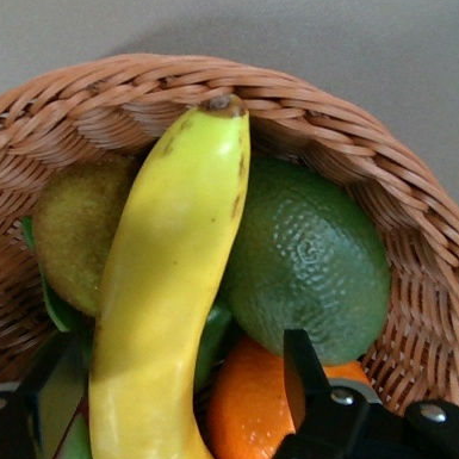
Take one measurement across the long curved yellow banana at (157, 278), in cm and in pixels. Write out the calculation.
Physical size ≈ 3.6 cm
Endpoints: (103, 272), (218, 285)
Size in pixels = √((218 − 103)² + (285 − 272)²) = 116 px
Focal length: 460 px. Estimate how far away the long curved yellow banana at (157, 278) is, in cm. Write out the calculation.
Distance = focal length × physical size ÷ size in pixels = 460 × 3.6 ÷ 116 = 14.3 cm
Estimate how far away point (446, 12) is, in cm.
20.0
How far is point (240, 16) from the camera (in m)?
0.202
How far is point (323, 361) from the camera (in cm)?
16.3
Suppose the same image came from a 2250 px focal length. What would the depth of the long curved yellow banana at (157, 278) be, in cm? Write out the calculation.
Distance = focal length × physical size ÷ size in pixels = 2250 × 3.6 ÷ 116 = 69.8 cm
